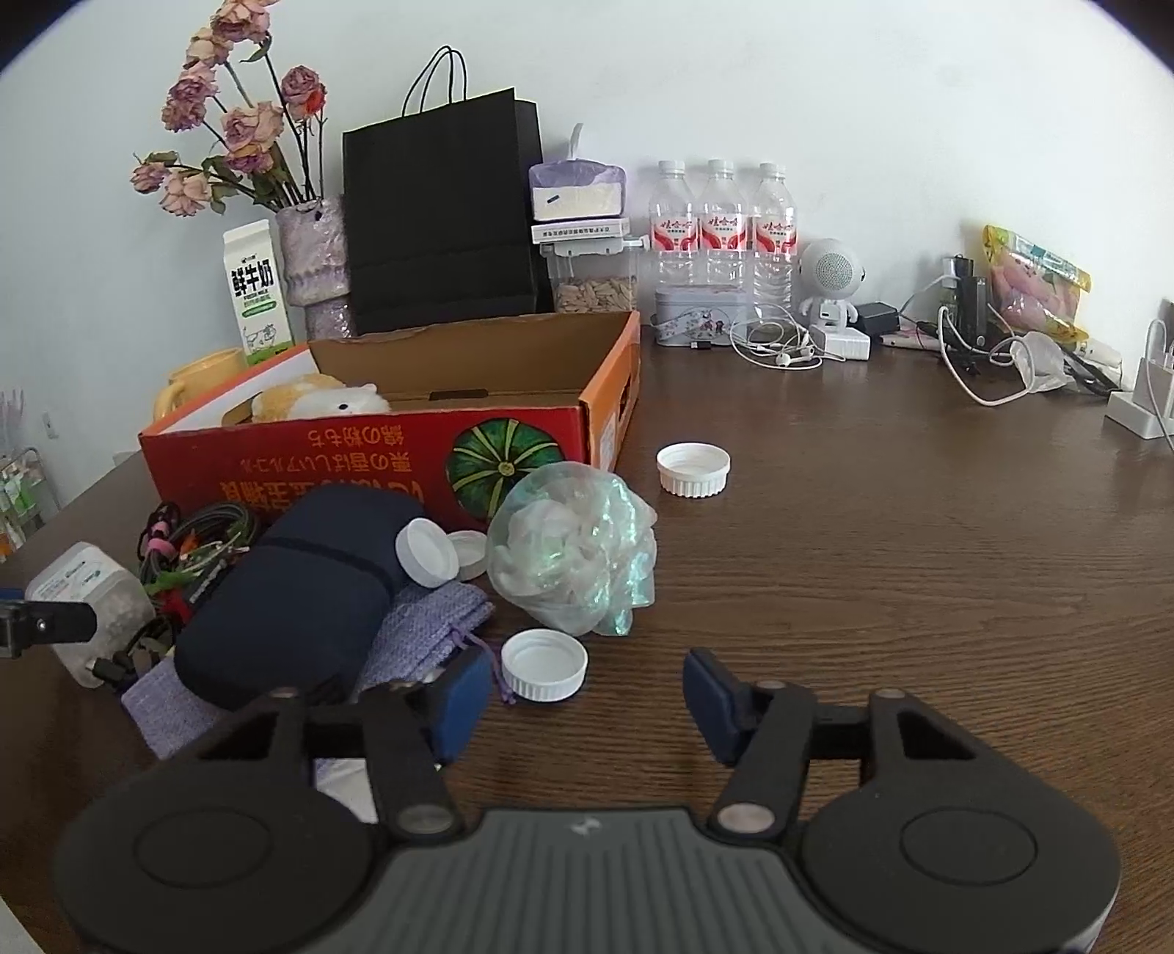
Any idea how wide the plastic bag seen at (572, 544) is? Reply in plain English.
Roughly 6.1 cm.

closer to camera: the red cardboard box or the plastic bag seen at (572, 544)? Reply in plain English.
Pretty sure it's the plastic bag.

